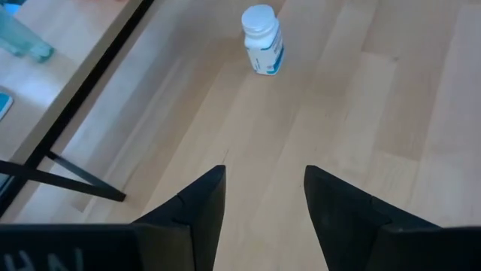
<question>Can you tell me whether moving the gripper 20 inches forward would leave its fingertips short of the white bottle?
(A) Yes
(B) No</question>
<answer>B</answer>
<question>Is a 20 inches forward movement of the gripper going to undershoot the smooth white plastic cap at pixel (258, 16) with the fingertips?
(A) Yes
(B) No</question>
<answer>B</answer>
